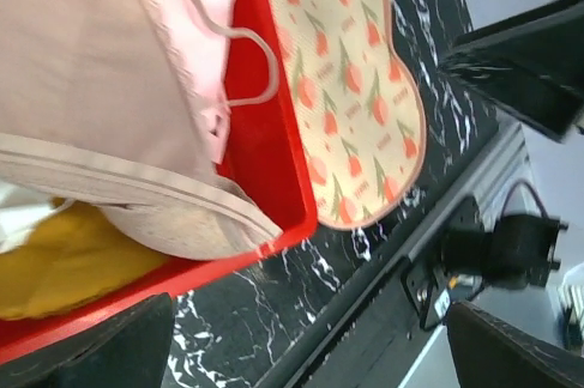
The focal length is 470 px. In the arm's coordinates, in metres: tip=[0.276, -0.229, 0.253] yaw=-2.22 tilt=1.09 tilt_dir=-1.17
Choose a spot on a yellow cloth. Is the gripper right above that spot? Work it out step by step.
Yellow cloth: at (47, 262)
Going straight down, the gripper lands at: (108, 281)
Gap right in the image ≈ -0.028 m
Gap up in the image ≈ 0.011 m
Image right, in the arm's axes = (cos(yaw), sin(yaw)) = (cos(-2.22), sin(-2.22)) = (-0.605, -0.797)
Image up, in the arm's axes = (-sin(yaw), cos(yaw)) = (0.797, -0.605)
Move = gap right × image right + gap up × image up = -0.028 × (-0.605, -0.797) + 0.011 × (0.797, -0.605) = (0.026, 0.016) m
Goal = tip + move = (0.276, -0.229) + (0.026, 0.016) = (0.302, -0.213) m
Distance to move = √(0.026² + 0.016²) = 0.031 m
Lined up (within 0.02 m)? 0.031 ≥ 0.02, so no
